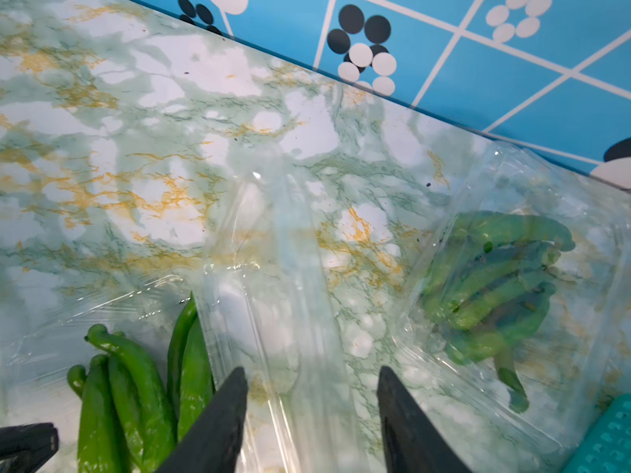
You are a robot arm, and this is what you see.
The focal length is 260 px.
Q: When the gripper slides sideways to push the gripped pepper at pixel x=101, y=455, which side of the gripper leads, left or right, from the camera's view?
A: Left
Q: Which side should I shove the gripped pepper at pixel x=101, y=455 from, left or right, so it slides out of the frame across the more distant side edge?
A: Left
